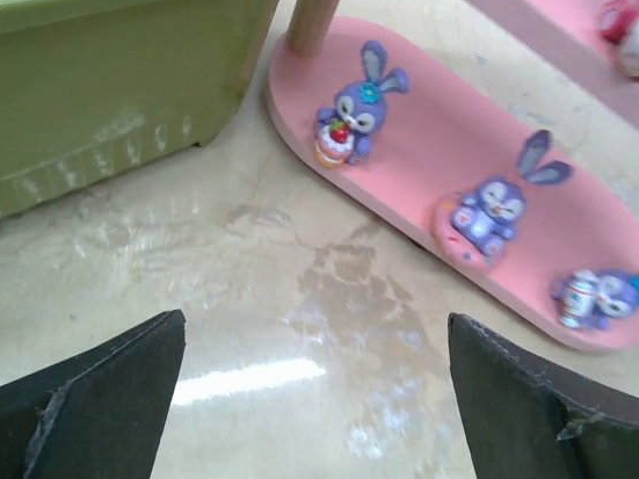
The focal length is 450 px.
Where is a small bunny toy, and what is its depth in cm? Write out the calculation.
Pixel: (346, 128)
Edges: (322, 162), (383, 75)
Size in pixels = √((383 - 322)² + (162 - 75)²) = 106 px
Real size ≈ 7.1 cm
Depth = focal length · real size / size in pixels = 450 · 7.1 / 106 = 30.1 cm
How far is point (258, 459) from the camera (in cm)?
25.8
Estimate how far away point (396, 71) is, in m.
0.27
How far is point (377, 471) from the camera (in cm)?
27.9
